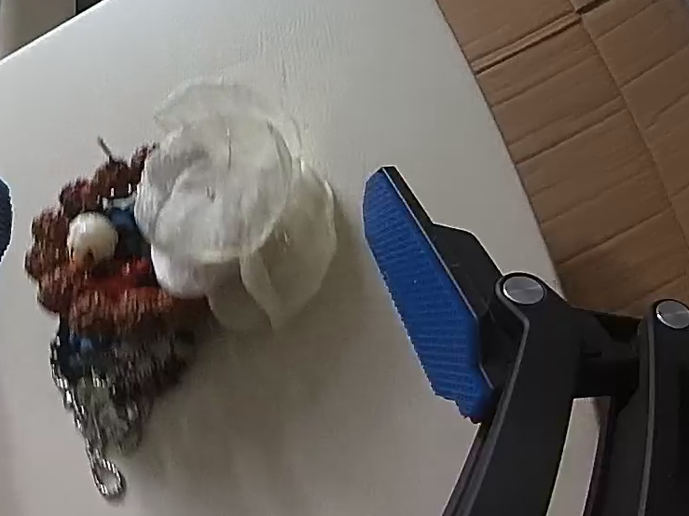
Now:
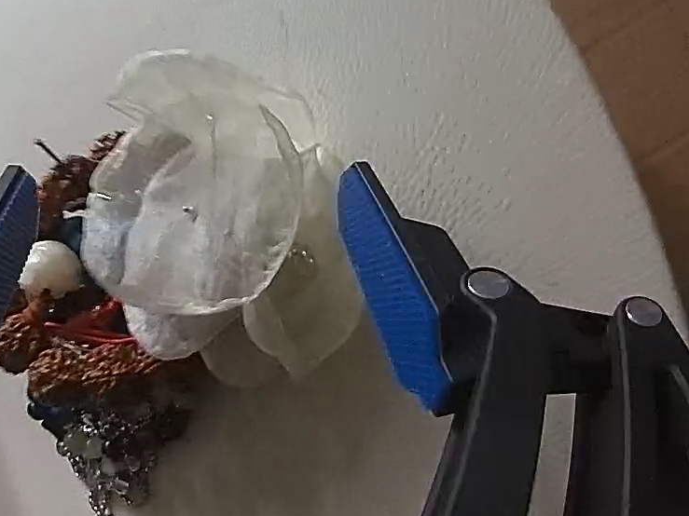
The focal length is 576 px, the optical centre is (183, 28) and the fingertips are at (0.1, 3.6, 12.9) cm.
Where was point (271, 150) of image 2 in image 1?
[272, 153]
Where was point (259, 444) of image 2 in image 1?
[239, 387]
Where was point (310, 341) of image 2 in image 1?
[288, 295]
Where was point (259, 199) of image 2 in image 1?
[260, 184]
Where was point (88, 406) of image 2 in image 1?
[116, 339]
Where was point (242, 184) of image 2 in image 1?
[248, 175]
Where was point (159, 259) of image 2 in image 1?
[183, 227]
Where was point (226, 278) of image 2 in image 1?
[233, 237]
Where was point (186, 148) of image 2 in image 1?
[205, 158]
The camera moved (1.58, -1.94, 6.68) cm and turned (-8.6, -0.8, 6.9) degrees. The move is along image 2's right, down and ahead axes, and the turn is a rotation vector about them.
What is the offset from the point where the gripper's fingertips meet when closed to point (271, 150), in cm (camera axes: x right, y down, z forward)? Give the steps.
Same point in image 1: (272, 153)
Lens distortion: small
Without the rotation = (272, 153) rotated by (8.6, 0.8, -6.9) degrees = (287, 53)
Disparity in y = 53 - 150 = -97 px
Pixels from centre = 53 - 28 = 25 px
Depth = (focal length × move down - pixels from centre × move ahead) / disparity = (576 × (-1.94) - 25 × 6.68) / (-97) = (-1117.44 - 167) / (-97) = -1284.44 / (-97) = 13.2 cm
Right of the camera = (x - centre x) × depth / focal length = (271 - 183) × 13.2 / 576 = 2.0 cm
Down from the camera = (y - centre y) × depth / focal length = (150 - 28) × 13.2 / 576 = 2.8 cm
Offset = (right, down, depth) - fingertips = (2.0, 2.8, 13.2) - (0.1, 3.6, 12.9) = (1.9, -0.8, 0.3) cm
Is that point where the fingertips would close? maybe
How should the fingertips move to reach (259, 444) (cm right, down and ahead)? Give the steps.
Same point in image 1: (239, 387)
Lens distortion: too large to triangulate
Depth ≈ 13.4 cm
Right of the camera ≈ 2.2 cm
Down from the camera ≈ 12.1 cm
Offset = (right, down, depth) - fingertips = (2.2, 12.1, 13.4) - (0.1, 3.6, 12.9) = (2.1, 8.5, 0.5) cm
Is that point where the fingertips would close? no
